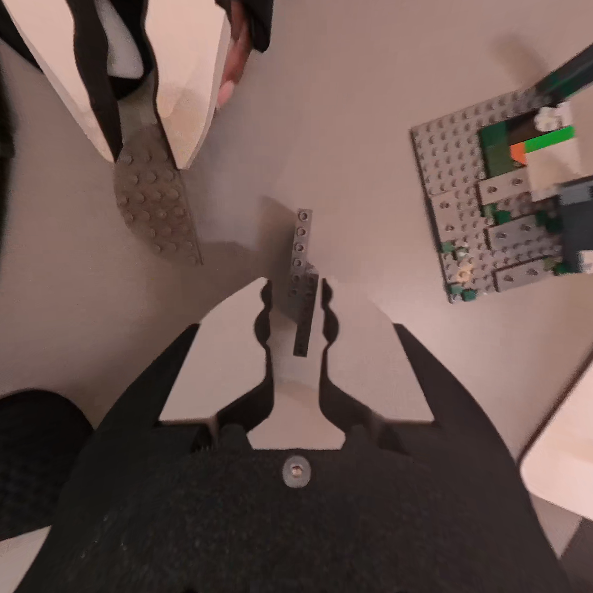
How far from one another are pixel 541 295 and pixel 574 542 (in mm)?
234

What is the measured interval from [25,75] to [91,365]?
0.743ft

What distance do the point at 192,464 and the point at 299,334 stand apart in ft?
0.309

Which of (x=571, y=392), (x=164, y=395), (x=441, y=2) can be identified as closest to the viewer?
(x=164, y=395)

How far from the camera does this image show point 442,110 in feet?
0.561

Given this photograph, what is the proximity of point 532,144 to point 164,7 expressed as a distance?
0.217 metres

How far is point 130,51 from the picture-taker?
0.401 ft

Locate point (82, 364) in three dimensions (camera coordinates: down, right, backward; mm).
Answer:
(61, -190, -221)

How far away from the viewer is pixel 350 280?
195mm

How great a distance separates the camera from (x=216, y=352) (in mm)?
82

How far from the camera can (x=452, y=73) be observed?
0.167 metres

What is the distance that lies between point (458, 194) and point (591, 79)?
0.082m

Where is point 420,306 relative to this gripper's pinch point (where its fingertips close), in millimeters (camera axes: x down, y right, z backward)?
(17, 98, -51)

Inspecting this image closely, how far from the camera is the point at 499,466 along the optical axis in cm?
5.4

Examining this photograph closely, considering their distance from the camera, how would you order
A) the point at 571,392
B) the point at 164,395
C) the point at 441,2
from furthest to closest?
the point at 571,392
the point at 441,2
the point at 164,395

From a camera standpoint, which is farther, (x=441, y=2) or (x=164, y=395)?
(x=441, y=2)

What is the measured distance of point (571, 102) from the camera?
0.543ft

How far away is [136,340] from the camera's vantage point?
21.4cm

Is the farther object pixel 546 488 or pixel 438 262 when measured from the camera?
pixel 546 488

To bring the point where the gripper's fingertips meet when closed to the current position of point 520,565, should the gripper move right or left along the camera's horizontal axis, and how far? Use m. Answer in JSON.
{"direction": "right", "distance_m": 0.035}

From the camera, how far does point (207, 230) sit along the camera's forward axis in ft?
0.638

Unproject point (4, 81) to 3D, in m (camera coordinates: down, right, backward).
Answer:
(-0.158, -0.215, -0.183)

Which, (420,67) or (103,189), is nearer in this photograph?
(420,67)

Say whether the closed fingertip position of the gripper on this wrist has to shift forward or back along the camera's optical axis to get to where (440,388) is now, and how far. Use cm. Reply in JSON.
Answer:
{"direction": "back", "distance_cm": 7.4}

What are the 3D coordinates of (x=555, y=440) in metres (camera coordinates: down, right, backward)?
(0.118, 0.212, -0.204)

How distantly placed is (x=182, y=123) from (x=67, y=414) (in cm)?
26.2

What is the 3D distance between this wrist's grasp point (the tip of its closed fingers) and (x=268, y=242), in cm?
6.4
